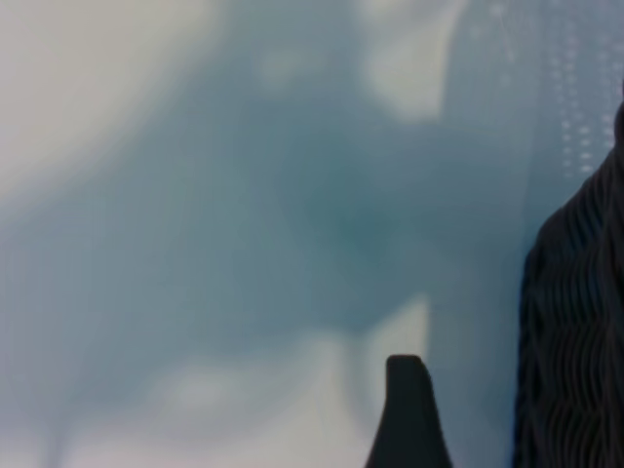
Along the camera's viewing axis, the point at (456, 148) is 0.17 metres out.
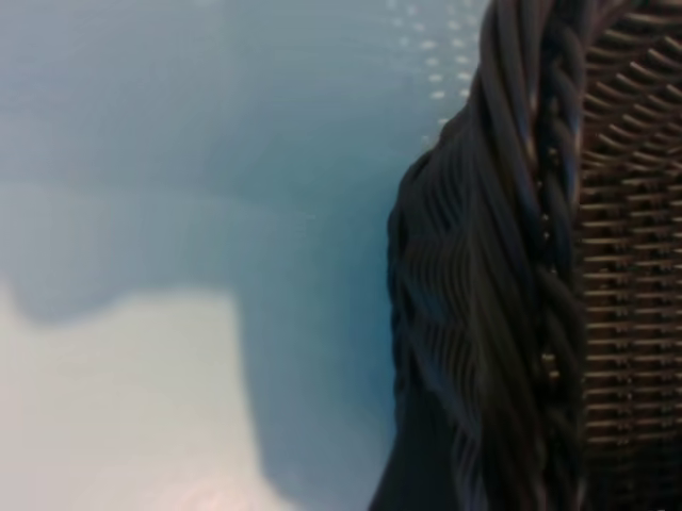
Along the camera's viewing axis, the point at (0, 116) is 0.11 metres out.
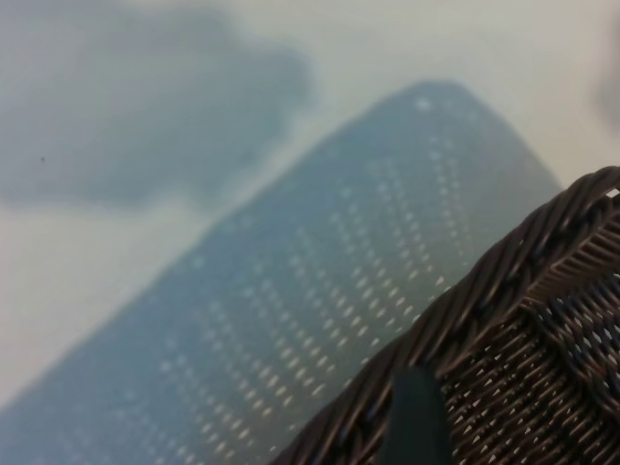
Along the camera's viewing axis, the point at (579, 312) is 0.21 metres out.
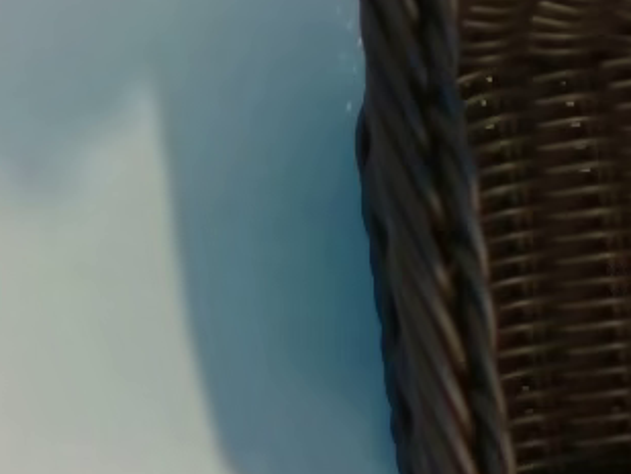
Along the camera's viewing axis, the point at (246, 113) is 0.22 metres out.
